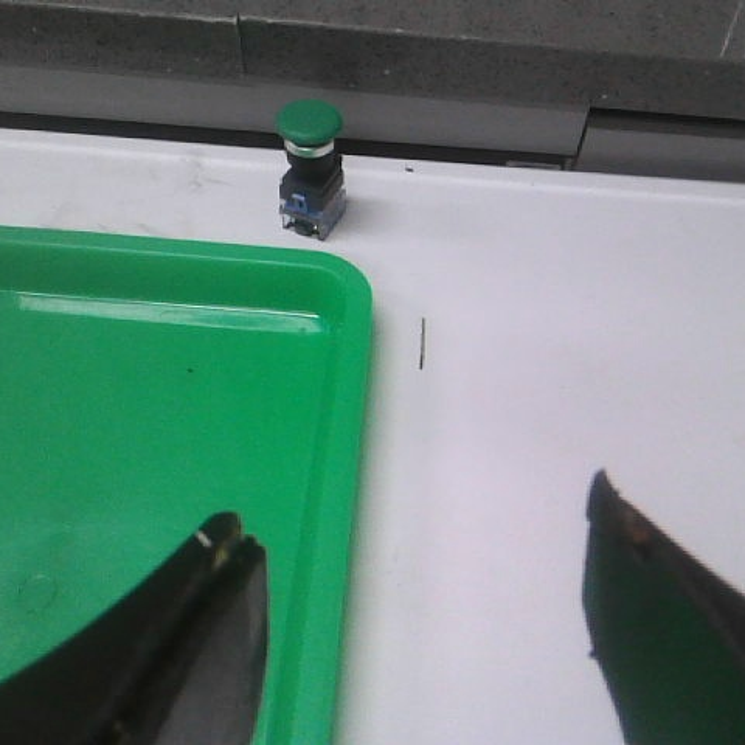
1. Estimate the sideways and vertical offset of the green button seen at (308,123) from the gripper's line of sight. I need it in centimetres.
Lining up the fingers on the green button seen at (308,123) means moving them 6.0 cm to the left and 4.2 cm up.
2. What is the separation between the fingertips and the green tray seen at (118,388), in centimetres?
Straight-line range from the fingertips to the green tray seen at (118,388): 31.6 cm.
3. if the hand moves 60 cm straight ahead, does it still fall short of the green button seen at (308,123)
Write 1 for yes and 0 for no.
0
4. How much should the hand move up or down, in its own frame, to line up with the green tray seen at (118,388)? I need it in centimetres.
The up/down offset of the green tray seen at (118,388) from the tool axis, in the gripper's frame, is 8.4 cm down.
